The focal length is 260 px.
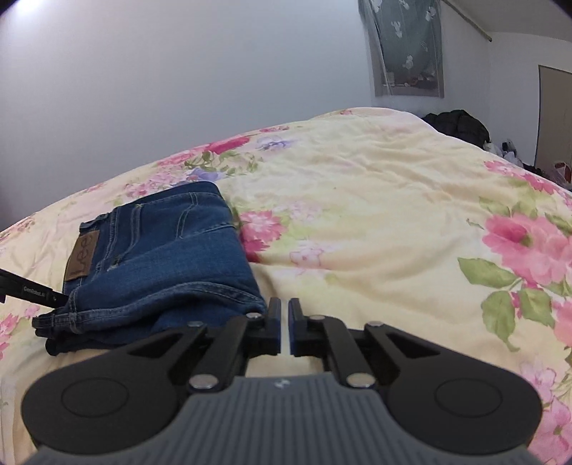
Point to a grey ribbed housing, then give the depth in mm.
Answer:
(282, 426), 43 mm

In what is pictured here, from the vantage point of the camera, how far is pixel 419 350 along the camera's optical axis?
0.232ft

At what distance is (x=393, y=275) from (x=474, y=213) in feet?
0.548

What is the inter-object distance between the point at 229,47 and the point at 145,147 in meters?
0.912

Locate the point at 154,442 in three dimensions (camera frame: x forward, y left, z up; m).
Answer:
(0.034, 0.024, -0.037)

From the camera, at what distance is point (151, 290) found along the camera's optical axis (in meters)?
0.189

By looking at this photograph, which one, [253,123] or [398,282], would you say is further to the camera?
[253,123]

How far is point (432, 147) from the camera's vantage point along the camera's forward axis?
1.463 ft

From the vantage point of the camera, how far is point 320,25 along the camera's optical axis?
146.9cm

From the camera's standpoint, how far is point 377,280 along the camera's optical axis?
210 millimetres

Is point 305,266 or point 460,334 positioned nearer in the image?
point 460,334

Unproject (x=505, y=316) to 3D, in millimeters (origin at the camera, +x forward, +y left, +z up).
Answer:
(143, -167, -57)

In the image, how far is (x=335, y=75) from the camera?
1695mm

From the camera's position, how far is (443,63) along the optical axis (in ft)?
5.698

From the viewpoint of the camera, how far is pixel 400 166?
1.313ft

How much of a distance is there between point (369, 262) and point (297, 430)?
0.205m

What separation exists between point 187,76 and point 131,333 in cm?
183.2

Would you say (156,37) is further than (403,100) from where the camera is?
No
